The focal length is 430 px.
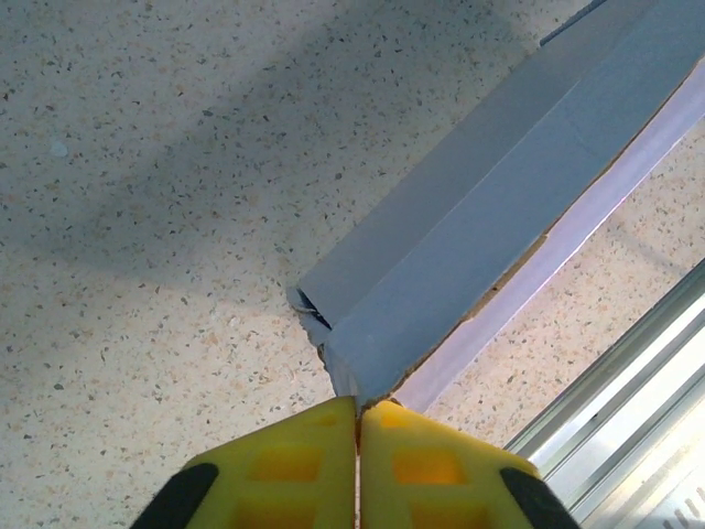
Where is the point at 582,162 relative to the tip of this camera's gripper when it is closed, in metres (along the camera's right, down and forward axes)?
(0.055, -0.059, 0.012)

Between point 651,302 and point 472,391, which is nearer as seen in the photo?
point 472,391

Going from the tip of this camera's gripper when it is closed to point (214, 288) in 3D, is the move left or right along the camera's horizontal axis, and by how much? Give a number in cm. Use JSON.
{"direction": "left", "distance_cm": 7.3}

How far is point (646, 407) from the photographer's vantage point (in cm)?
27.7

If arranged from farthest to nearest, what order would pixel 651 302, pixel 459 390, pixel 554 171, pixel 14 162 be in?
pixel 651 302, pixel 459 390, pixel 14 162, pixel 554 171

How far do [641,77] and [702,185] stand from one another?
0.232 m

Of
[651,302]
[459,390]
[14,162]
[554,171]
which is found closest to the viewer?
[554,171]

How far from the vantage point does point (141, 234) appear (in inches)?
8.47

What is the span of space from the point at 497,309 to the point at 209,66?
0.643 feet

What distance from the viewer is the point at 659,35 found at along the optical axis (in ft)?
0.359

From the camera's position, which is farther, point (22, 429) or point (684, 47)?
point (22, 429)

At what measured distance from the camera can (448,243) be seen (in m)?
0.102

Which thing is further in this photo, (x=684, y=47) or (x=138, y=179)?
(x=138, y=179)

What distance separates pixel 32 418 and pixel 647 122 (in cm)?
27.6

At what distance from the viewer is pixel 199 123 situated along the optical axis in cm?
21.8

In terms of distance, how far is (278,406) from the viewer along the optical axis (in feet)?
0.760

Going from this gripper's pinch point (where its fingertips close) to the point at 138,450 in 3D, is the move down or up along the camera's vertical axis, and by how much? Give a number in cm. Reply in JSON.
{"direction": "down", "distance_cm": 6.2}

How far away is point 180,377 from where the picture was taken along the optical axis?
0.726 ft

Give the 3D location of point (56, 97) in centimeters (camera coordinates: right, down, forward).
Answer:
(-14.3, -8.0, 20.5)

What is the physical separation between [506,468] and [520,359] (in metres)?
0.214

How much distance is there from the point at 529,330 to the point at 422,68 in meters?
0.165

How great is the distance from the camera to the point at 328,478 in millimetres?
61

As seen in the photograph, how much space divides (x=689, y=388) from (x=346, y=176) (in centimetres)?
26.8

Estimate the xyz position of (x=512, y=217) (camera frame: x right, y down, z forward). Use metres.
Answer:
(0.038, -0.011, 0.102)

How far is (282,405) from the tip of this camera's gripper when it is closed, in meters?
0.150

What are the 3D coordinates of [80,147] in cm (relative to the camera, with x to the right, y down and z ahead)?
(-13.3, -5.7, 20.8)

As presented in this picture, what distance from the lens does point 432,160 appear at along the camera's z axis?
22.2 cm
